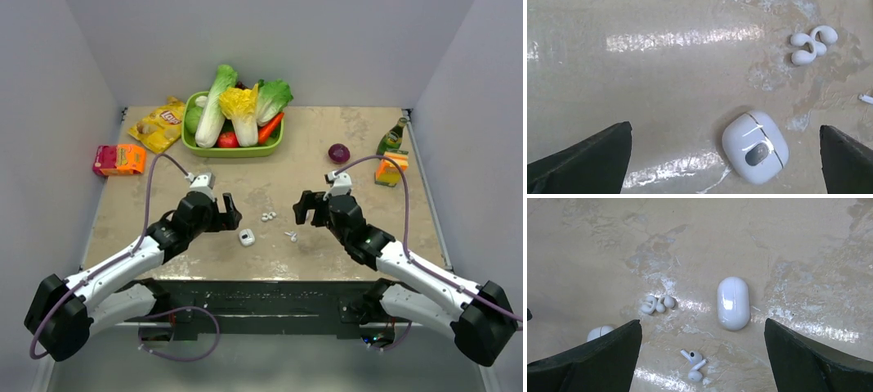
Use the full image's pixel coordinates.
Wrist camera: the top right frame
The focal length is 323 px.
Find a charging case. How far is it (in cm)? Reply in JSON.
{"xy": [756, 147], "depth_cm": 23.8}
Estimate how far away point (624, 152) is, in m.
0.138
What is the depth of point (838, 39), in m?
0.301
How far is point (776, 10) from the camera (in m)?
0.276
